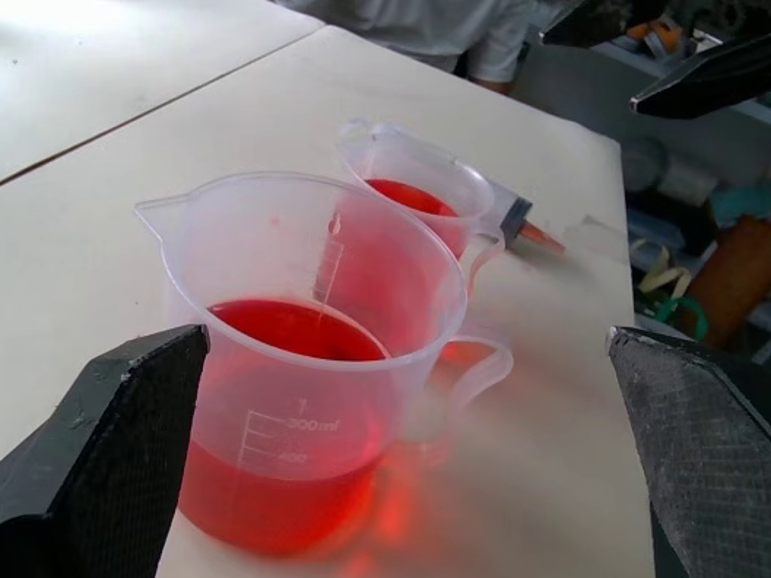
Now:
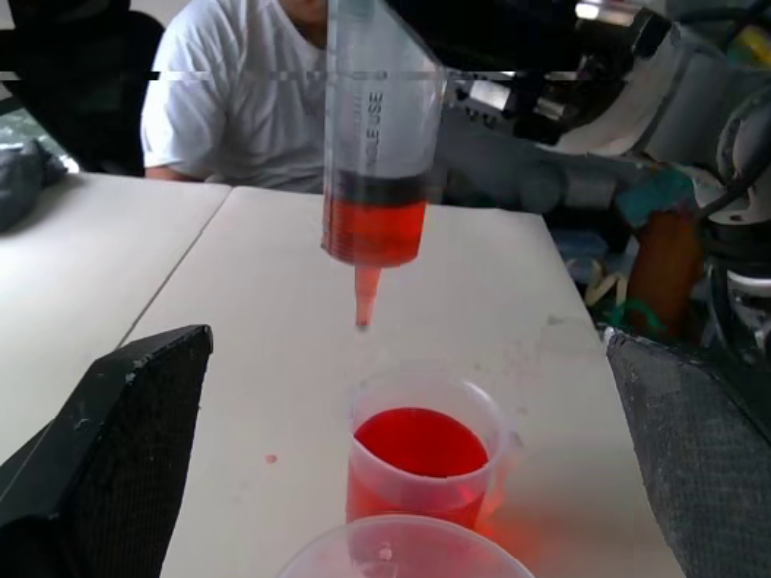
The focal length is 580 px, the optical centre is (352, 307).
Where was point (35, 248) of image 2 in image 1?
[126, 9]
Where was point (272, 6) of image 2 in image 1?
out of view
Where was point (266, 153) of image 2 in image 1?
[373, 21]
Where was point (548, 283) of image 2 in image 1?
[599, 194]
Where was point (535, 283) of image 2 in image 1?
[586, 189]
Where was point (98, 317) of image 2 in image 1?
[162, 74]
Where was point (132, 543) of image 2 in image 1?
on the gripper
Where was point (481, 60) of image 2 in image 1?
out of view
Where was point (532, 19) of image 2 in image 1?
out of view
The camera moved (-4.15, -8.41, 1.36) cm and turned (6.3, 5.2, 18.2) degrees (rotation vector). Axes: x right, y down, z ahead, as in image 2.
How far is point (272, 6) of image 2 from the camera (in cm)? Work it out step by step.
Match in image 1: out of view, so can't triangulate
Depth by eye ≈ 89.2 cm
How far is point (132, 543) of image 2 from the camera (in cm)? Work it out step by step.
Match in image 1: it moves with the camera, so can't triangulate
Depth by eye ≈ 6.8 cm
